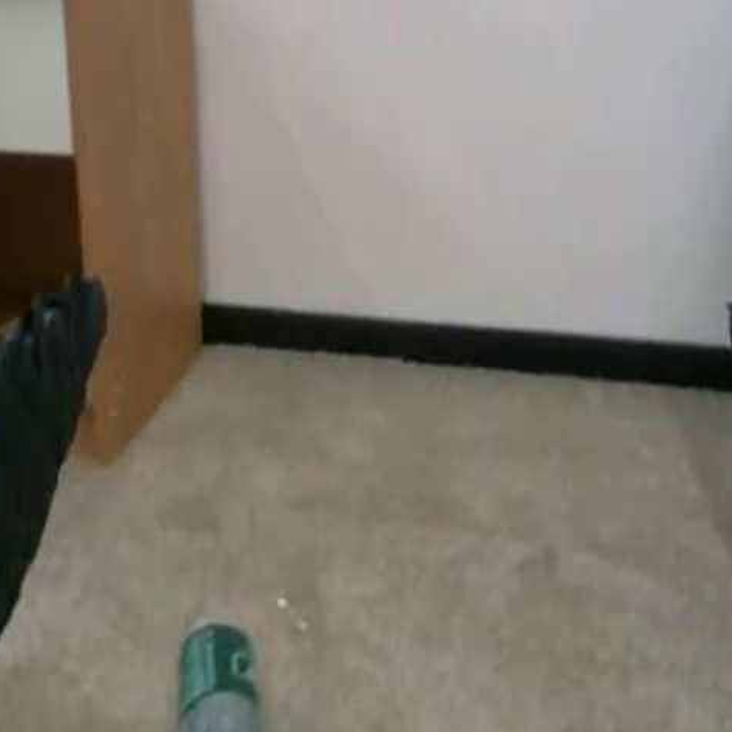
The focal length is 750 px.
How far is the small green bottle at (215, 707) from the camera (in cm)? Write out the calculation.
Physical span ~ 5.5 cm
Edges: (177, 707), (258, 707)
Span in the image = 258 - 177 = 81 px
Distance = focal length * physical span / span in the image = 750 * 5.5 / 81 = 50.9 cm
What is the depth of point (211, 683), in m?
0.52
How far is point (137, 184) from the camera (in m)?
0.93
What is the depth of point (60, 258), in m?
1.17
